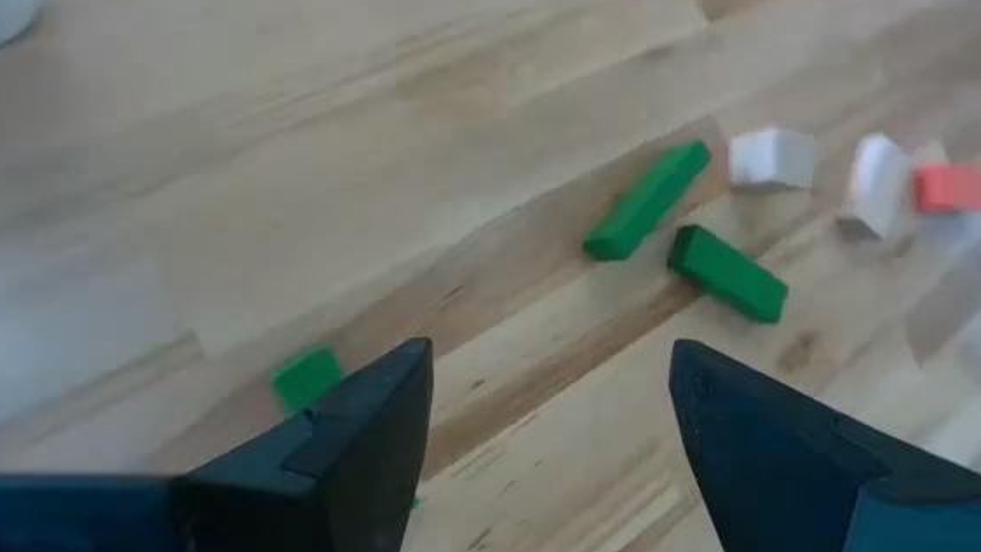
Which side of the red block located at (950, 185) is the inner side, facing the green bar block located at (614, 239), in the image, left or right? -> left
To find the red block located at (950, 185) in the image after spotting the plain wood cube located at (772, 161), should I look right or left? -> right
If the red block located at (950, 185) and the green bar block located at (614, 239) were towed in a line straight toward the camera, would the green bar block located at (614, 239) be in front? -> yes
